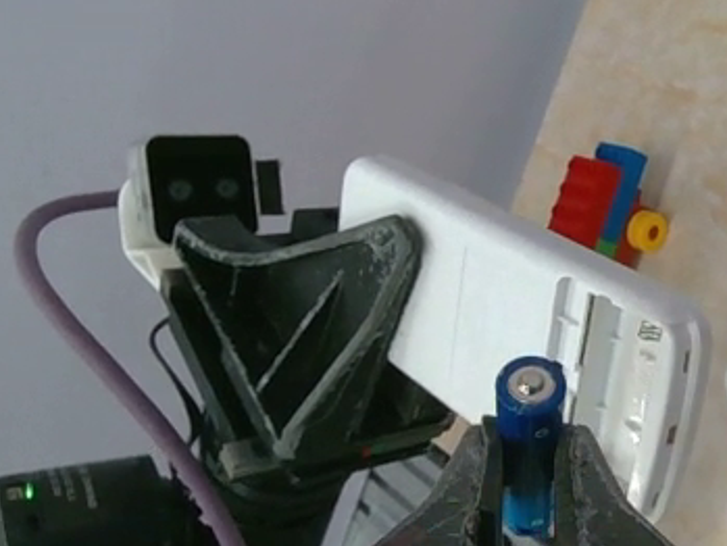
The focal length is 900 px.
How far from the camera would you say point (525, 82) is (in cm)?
78.9

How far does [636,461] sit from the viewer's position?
0.181m

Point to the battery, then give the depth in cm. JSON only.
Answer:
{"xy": [528, 413], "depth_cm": 12.9}

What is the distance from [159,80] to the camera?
0.652m

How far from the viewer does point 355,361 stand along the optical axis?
0.253 m

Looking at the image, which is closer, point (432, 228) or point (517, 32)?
point (432, 228)

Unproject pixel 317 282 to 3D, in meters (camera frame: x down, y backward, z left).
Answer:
(0.003, -0.271, 0.012)

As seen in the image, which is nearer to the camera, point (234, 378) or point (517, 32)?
point (234, 378)

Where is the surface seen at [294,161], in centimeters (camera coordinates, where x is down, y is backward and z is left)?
(-8.3, -71.2, 4.8)

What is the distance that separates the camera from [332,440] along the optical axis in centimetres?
27.0

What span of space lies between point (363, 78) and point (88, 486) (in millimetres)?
450

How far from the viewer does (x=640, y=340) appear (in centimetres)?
17.6

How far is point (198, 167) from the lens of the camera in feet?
1.178

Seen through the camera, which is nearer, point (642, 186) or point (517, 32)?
point (642, 186)

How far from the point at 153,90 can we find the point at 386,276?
454 mm

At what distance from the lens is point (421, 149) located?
2.493 feet

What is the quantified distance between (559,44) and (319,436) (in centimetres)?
61.6

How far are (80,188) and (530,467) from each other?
566 mm
